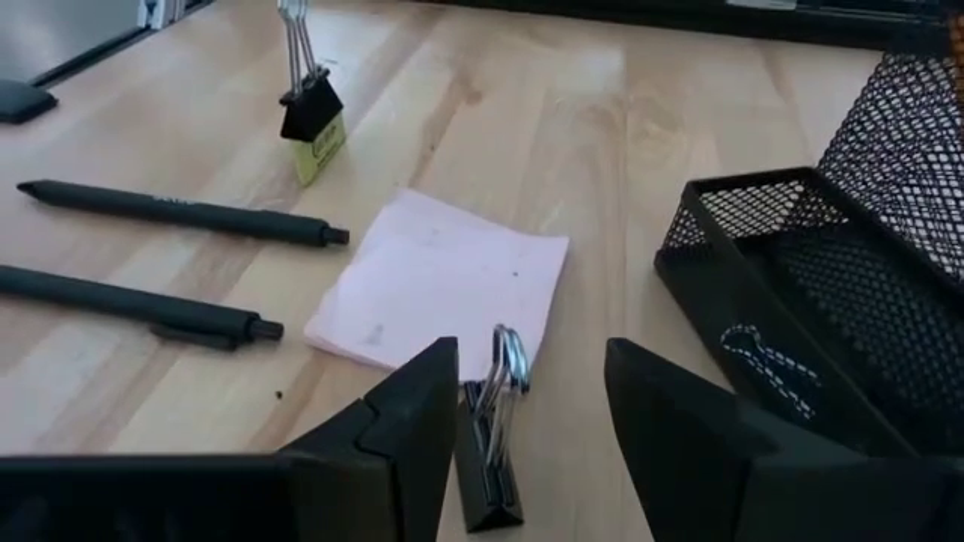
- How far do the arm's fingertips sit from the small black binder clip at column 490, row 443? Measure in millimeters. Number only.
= 29
